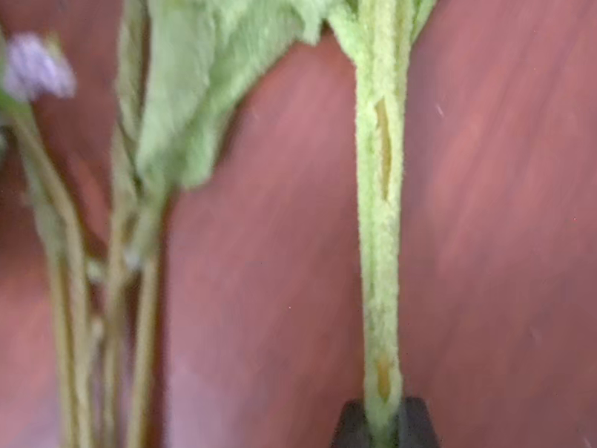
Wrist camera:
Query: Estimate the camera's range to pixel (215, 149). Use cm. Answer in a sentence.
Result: The estimated depth of pixel (215, 149) from the camera is 10.3 centimetres.
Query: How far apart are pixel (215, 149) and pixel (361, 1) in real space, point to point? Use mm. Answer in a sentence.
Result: Pixel (361, 1) lies at a distance from pixel (215, 149) of about 40 millimetres.
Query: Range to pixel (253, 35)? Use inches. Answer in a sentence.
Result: From the viewpoint of this photo, pixel (253, 35) is 3.7 inches away.
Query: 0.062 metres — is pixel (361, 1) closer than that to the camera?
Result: no
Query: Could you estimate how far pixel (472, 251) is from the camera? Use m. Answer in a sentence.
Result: In this image, the depth of pixel (472, 251) is roughly 0.102 metres.
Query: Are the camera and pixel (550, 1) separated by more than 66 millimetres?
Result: yes
